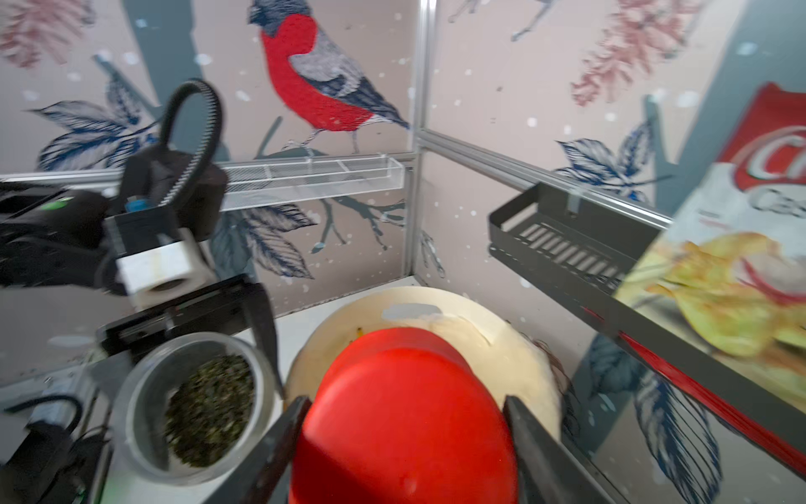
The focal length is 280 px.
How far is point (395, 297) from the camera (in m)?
0.405
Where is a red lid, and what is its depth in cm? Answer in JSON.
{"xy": [404, 436], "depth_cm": 7.5}
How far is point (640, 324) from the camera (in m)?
0.274
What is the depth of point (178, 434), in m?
0.188
